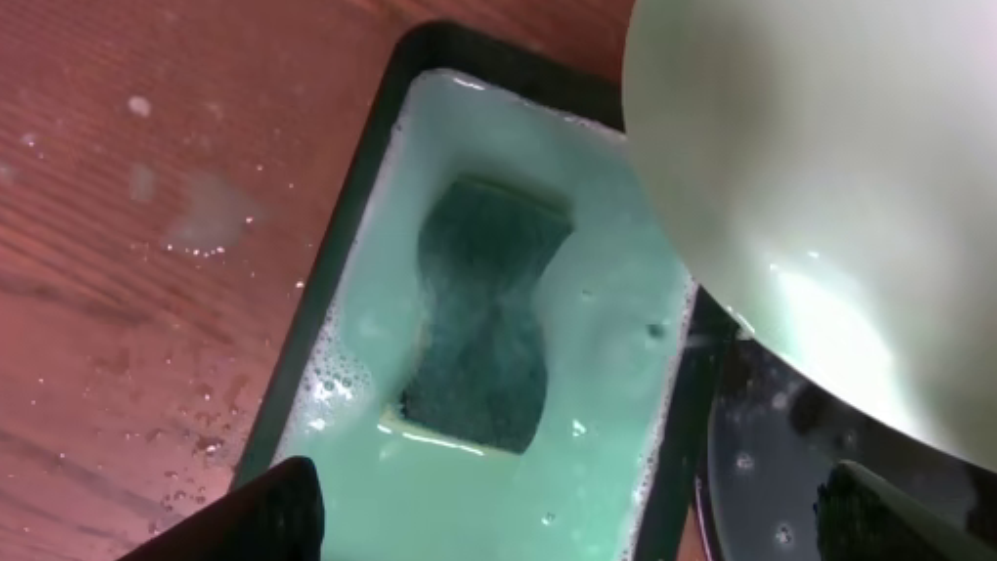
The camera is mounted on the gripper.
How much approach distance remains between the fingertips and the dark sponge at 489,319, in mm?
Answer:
Looks like 193 mm.
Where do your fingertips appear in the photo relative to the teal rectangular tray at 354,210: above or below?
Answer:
In the photo, the fingertips are below the teal rectangular tray at 354,210.
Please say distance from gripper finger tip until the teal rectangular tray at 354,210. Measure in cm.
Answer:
Approximately 23.4 cm.
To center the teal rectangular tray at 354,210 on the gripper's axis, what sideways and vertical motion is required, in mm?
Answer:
The gripper should go 101 mm to the left and 33 mm down.
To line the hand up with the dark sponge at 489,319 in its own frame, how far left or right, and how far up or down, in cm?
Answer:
The in-plane displacement from the gripper axis to the dark sponge at 489,319 amounts to 3.8 cm to the left and 8.3 cm down.
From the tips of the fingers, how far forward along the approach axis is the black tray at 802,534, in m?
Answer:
Around 0.167 m to go.
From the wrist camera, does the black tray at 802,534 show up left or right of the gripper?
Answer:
Right, that's it.
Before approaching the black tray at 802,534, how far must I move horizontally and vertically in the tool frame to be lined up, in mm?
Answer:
To center the black tray at 802,534 on the tool axis, the gripper moves 122 mm to the right and 198 mm down.
